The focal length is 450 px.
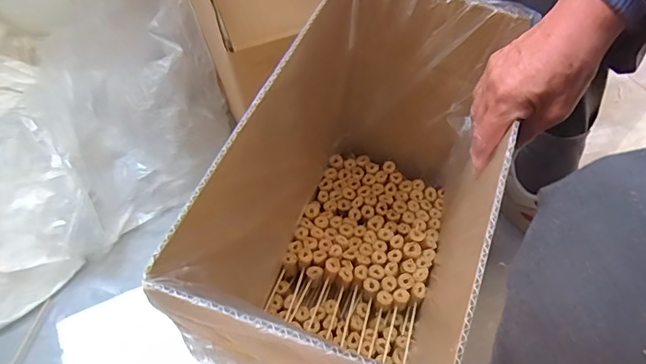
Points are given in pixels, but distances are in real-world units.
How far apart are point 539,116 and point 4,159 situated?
598 millimetres

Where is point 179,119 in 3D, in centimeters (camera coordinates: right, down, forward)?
(-20.2, -8.7, 67.7)

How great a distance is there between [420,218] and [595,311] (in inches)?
19.31

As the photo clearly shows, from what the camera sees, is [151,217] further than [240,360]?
Yes

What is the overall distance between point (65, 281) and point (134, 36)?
34.5cm

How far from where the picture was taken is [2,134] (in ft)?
1.911

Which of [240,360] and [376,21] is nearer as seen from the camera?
[240,360]

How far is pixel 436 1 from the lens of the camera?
470 mm

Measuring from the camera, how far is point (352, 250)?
1.915 feet

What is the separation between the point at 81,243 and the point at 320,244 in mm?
315

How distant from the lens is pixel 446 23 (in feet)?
1.578

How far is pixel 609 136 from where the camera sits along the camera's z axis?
2.568 ft

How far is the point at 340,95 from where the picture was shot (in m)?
0.613

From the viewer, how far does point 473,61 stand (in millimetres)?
495

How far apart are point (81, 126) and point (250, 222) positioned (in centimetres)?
40.3

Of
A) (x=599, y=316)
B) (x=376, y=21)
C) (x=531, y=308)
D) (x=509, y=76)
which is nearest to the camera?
(x=599, y=316)

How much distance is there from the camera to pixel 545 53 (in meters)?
0.345

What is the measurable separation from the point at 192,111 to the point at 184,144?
56 mm

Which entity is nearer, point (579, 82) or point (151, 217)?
point (579, 82)

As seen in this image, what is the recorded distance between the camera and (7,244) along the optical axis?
59.5 centimetres

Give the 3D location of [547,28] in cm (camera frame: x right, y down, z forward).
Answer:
(17.9, -12.1, 35.3)

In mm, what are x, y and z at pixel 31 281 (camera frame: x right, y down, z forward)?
(-374, 130, 616)

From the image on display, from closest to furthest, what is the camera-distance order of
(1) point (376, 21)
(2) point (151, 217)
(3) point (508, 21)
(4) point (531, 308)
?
(4) point (531, 308) → (3) point (508, 21) → (1) point (376, 21) → (2) point (151, 217)
